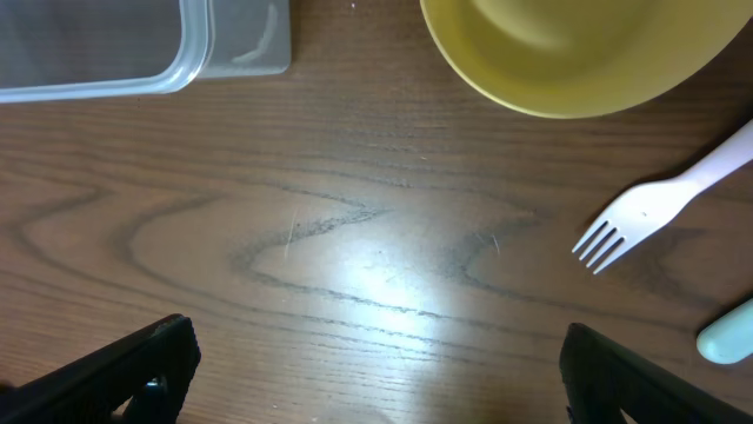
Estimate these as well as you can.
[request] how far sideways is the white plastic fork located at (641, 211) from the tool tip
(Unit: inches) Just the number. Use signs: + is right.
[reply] 5.3
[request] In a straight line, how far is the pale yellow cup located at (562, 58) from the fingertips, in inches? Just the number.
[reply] 6.5
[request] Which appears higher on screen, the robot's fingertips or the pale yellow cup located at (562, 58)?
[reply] the pale yellow cup located at (562, 58)
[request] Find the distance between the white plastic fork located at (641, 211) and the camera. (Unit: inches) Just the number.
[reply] 7.4
